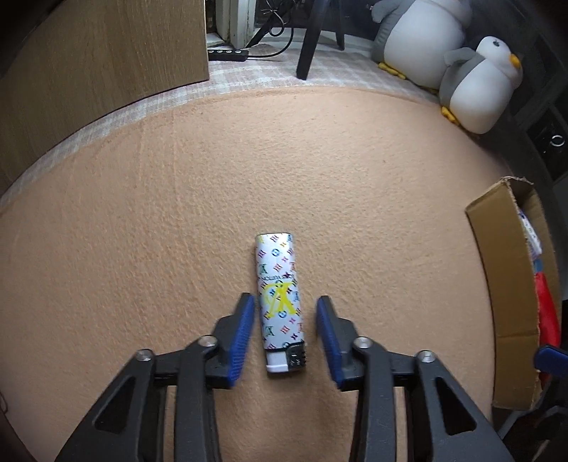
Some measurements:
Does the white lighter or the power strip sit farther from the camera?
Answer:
The power strip.
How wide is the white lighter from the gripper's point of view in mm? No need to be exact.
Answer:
24 mm.
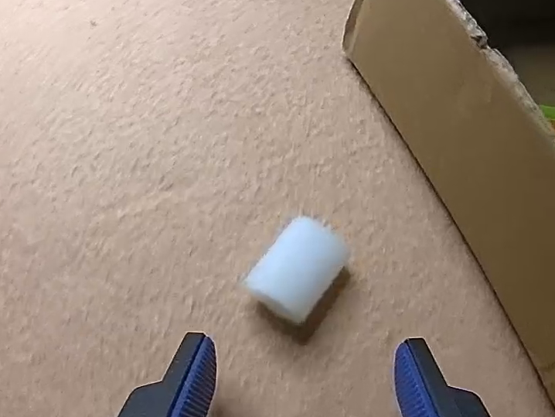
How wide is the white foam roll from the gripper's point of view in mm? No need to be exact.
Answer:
24 mm.
